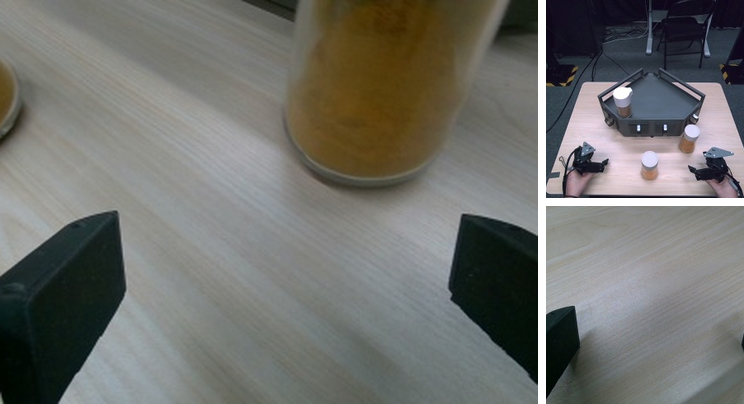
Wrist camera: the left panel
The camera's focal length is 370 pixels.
How far is point (x=363, y=270) from where the picture was taken?

about 9.4 centimeters

How far is point (x=46, y=47) from where the picture was taken?

about 13.9 centimeters

How far is point (x=372, y=239) from where the picture was taken?

about 9.8 centimeters

